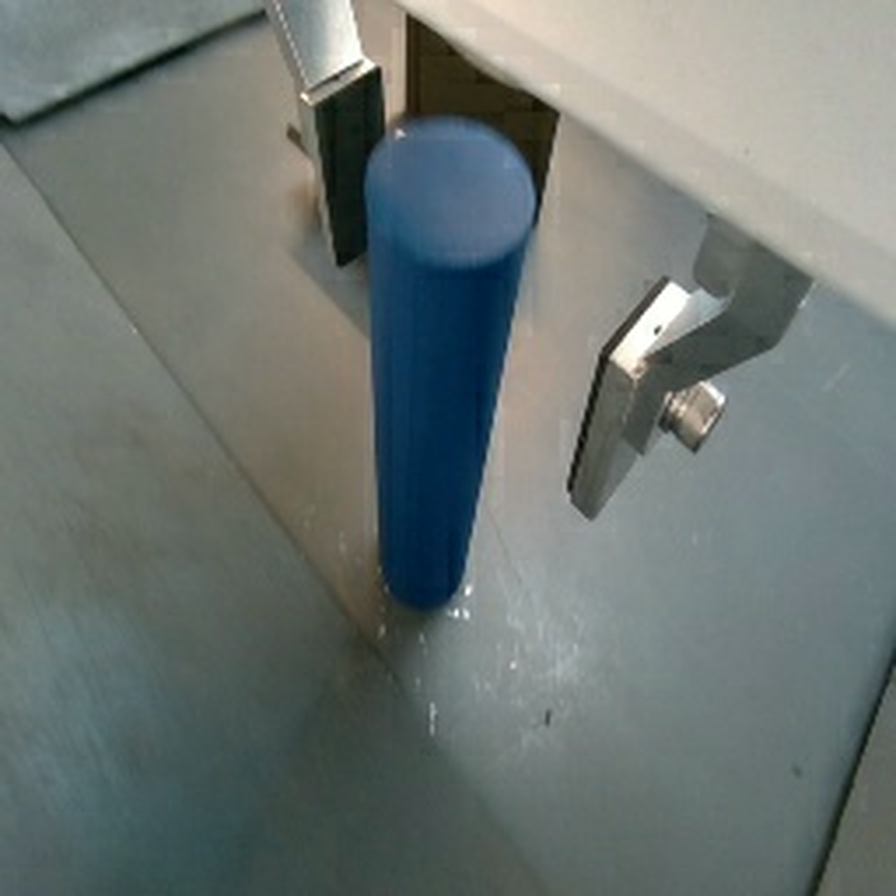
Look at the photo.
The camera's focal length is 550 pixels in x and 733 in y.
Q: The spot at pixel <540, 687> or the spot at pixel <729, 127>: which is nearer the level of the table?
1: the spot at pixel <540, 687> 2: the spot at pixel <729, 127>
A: 1
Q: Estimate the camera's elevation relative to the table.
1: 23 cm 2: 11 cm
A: 1
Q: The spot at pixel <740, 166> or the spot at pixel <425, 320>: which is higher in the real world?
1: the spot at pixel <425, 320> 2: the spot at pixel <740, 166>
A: 2
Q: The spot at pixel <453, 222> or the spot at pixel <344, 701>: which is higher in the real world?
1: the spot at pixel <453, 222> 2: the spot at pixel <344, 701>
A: 1
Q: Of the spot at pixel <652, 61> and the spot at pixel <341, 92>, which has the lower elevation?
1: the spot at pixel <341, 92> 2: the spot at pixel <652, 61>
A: 1
